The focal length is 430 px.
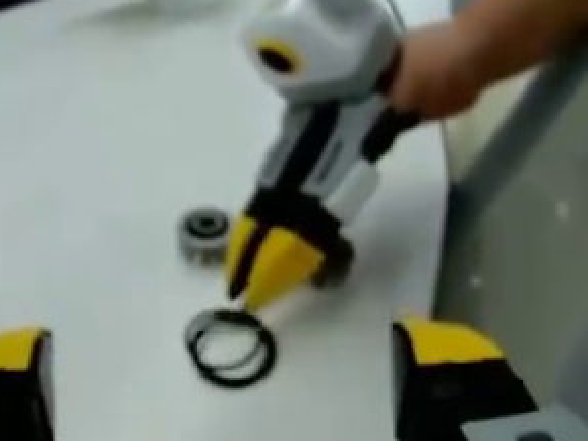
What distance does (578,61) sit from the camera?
269mm

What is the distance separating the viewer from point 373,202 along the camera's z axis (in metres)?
0.359

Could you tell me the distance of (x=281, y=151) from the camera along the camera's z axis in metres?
0.269

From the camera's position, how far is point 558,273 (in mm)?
234

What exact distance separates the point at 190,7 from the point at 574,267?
90.2cm

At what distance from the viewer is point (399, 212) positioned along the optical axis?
13.79 inches

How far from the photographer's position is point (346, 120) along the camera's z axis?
0.767 ft

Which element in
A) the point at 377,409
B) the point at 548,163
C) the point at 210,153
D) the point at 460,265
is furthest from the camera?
the point at 210,153

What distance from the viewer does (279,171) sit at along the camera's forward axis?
0.262m

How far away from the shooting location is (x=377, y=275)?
11.68 inches

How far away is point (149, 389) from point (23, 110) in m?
0.414

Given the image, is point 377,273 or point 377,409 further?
point 377,273

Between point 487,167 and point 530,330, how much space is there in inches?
6.80

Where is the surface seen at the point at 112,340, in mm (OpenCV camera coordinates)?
(-103, 75, 236)

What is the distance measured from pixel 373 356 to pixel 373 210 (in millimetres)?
138

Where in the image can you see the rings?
(228, 348)

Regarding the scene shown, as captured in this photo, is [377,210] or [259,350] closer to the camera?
[259,350]

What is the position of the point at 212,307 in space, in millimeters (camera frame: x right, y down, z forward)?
(-49, 56, 265)
